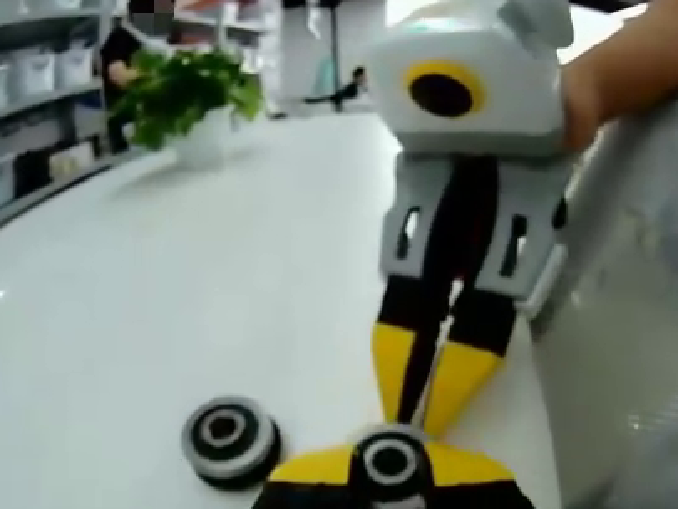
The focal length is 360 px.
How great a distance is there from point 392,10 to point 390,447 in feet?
17.89

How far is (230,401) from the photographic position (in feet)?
0.48

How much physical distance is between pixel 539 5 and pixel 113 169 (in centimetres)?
130.4

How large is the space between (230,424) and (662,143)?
28.4 cm

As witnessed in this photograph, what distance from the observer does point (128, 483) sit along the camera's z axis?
0.393ft

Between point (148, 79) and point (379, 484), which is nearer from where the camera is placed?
point (379, 484)

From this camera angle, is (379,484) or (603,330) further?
(603,330)

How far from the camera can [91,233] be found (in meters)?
0.45

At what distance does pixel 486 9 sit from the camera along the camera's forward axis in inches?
3.61

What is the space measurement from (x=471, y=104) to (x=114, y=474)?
0.22 metres

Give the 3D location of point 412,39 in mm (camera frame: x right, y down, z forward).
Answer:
(22, -72, 100)

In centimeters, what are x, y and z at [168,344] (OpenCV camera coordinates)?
(-11.5, 5.7, 21.3)

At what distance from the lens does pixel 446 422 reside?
0.12m

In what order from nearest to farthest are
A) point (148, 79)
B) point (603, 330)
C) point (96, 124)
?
point (603, 330) < point (148, 79) < point (96, 124)

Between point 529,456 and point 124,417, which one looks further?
point 124,417

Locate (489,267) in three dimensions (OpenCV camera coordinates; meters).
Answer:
(0.057, 0.004, 0.127)

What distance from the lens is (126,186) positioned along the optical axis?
71.5cm

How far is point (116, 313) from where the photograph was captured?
249mm

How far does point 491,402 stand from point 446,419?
0.148 ft

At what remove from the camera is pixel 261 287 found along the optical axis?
268 mm

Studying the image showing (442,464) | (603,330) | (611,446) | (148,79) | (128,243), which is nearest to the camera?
(442,464)

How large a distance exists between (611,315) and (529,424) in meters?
0.08

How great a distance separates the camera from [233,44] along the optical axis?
324.8 cm
